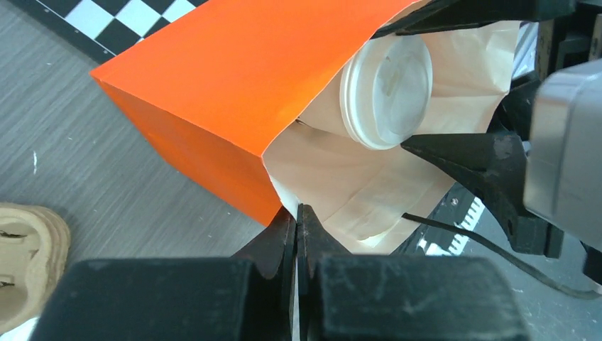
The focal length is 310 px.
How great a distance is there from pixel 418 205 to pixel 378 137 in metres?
0.06

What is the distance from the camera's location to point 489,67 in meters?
0.25

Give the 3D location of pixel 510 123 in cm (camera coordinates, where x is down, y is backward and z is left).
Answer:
(-6.3, -38.7, -26.8)

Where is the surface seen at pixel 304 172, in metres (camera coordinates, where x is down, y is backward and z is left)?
(0.000, -0.284, -0.004)

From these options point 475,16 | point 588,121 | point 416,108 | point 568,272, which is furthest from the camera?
point 568,272

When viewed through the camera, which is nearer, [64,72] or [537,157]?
[537,157]

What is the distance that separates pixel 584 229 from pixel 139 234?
1.245 ft

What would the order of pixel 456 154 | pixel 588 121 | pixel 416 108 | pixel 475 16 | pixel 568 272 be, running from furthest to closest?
pixel 568 272 > pixel 416 108 > pixel 456 154 > pixel 475 16 > pixel 588 121

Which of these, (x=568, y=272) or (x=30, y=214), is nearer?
(x=30, y=214)

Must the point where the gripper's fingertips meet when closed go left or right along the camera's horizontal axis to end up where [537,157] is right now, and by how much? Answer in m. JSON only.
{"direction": "right", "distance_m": 0.067}

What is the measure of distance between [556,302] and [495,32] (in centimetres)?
48.0

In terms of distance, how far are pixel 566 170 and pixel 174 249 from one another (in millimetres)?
366

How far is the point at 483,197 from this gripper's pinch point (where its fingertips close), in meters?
0.11

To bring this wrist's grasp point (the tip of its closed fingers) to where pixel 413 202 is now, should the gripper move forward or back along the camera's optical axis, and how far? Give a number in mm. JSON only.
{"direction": "forward", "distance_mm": 74}

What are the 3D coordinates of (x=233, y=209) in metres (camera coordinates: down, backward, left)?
(0.046, -0.379, 0.083)

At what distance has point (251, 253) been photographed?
0.08 metres

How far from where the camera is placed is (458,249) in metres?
0.45

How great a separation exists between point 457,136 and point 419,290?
8.37 inches

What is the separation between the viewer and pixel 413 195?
228 millimetres

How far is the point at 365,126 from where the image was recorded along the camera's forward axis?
21.3cm

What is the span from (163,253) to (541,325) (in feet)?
1.86

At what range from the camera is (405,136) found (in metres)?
0.23

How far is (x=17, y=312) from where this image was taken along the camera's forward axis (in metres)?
0.26

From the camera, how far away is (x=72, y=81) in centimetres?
34.8

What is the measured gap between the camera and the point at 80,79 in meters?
0.35

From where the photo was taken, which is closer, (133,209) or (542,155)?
(542,155)

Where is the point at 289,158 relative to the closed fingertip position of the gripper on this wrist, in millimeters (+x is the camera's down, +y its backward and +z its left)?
(-31, -150, 9)
